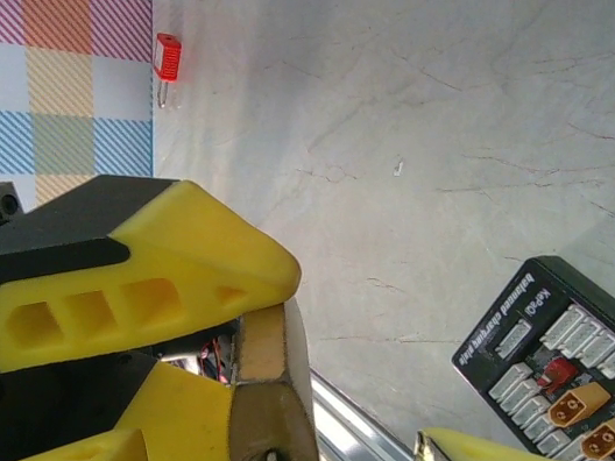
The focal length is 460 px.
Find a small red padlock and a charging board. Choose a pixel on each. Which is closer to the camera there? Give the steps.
Small red padlock: pixel (167, 54), depth ≈ 55.0 cm
Charging board: pixel (555, 356), depth ≈ 18.3 cm
Depths: 18.3 < 55.0
Closer to the camera: charging board
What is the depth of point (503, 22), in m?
0.20
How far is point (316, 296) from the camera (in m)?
0.35
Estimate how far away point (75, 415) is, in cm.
13.7
